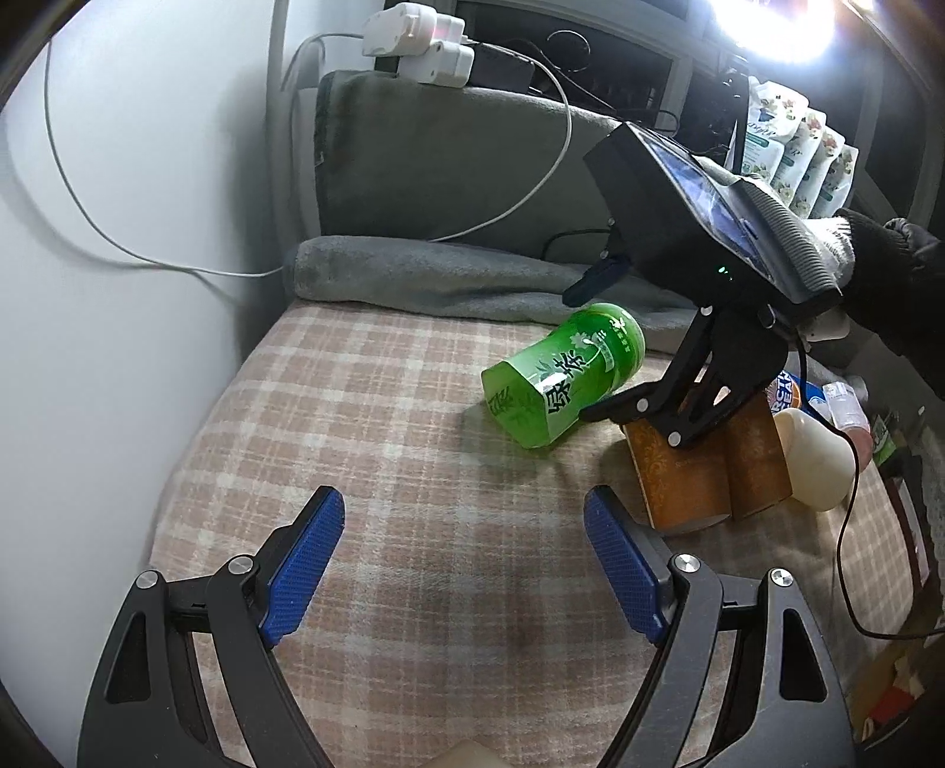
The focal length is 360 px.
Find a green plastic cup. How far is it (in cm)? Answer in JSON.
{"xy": [536, 393], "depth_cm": 19.5}
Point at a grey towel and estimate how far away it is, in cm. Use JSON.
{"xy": [411, 276], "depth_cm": 28.4}
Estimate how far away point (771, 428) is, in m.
0.191
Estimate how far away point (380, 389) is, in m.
0.244
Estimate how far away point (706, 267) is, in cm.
9.2
